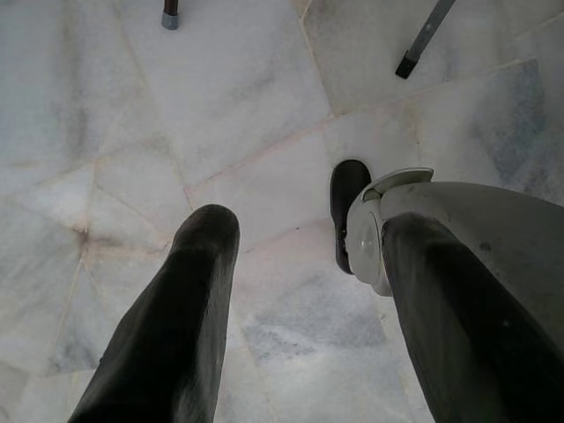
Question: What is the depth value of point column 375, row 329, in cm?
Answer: 63.6 cm

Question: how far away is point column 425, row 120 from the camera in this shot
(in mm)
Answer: 589 mm

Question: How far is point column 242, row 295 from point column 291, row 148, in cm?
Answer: 27.7 cm

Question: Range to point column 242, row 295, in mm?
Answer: 646 mm

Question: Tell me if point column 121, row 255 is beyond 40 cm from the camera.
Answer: yes

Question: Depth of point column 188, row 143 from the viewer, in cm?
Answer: 61.7 cm

